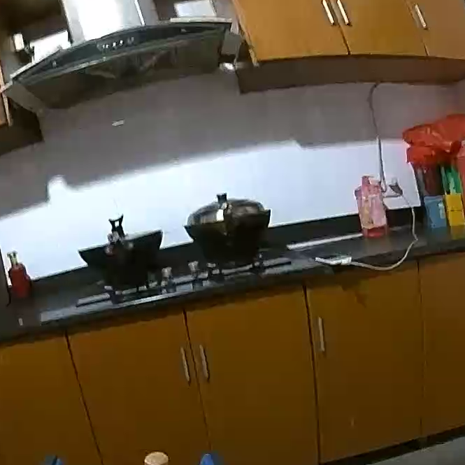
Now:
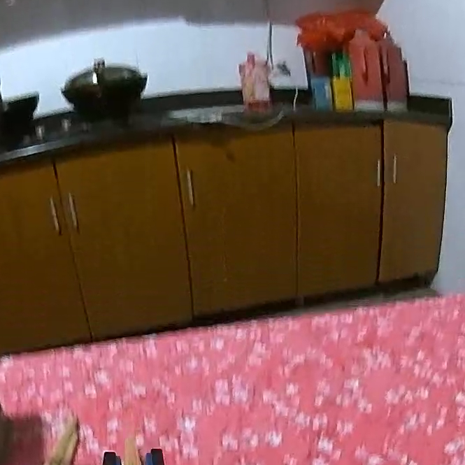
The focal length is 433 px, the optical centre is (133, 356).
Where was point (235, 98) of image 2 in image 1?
[353, 225]
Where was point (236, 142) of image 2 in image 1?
[366, 284]
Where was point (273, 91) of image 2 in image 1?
[388, 214]
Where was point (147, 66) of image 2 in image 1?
[266, 197]
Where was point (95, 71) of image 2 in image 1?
[220, 209]
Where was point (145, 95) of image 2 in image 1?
[268, 227]
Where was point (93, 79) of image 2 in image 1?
[218, 216]
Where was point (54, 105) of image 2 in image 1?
[177, 239]
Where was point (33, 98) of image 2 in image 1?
[157, 235]
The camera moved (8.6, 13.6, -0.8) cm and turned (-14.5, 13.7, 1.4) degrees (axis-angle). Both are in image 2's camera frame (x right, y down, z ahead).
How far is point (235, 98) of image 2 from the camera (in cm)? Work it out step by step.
Match in image 1: (353, 225)
Lens distortion: too large to triangulate
Depth: about 161.0 cm
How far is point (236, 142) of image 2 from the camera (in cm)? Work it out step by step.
Match in image 1: (366, 284)
Lens distortion: too large to triangulate
Depth: about 123.1 cm
